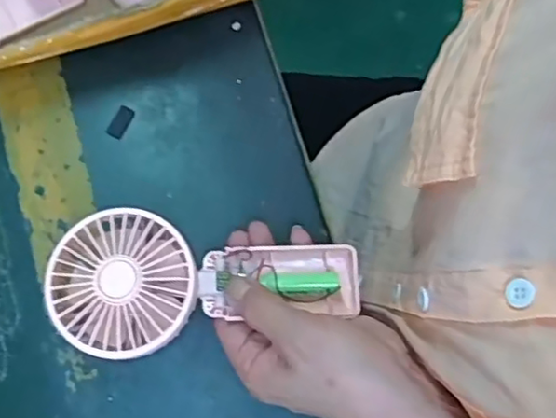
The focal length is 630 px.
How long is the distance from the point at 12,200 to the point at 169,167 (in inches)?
4.21

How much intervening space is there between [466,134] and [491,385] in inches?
4.46

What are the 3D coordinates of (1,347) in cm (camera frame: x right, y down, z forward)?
(-17.7, 8.8, 39.4)

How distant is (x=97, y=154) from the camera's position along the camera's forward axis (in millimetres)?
427

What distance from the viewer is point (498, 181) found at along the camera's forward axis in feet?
0.884

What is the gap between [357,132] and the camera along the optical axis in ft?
1.951

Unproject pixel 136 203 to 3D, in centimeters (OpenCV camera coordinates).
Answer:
(-9.6, -0.3, 42.1)

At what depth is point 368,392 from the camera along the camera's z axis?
0.330m

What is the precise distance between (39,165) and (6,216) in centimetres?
4.0

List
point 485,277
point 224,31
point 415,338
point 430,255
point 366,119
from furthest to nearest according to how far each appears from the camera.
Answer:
point 366,119
point 224,31
point 415,338
point 430,255
point 485,277

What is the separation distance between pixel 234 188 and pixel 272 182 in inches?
1.04

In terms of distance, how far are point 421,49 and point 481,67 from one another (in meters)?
0.981

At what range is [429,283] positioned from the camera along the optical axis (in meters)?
0.324

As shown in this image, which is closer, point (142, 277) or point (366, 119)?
point (142, 277)

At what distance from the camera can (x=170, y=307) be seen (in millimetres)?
364

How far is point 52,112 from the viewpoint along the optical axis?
0.429 metres

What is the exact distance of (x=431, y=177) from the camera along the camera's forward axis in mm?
296

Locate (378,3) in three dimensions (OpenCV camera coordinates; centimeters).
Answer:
(20.0, -40.8, 125.0)

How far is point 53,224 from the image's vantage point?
0.412 metres

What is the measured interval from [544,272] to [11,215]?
1.064 feet

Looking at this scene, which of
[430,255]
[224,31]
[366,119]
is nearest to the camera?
[430,255]

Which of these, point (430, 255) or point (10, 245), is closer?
point (430, 255)
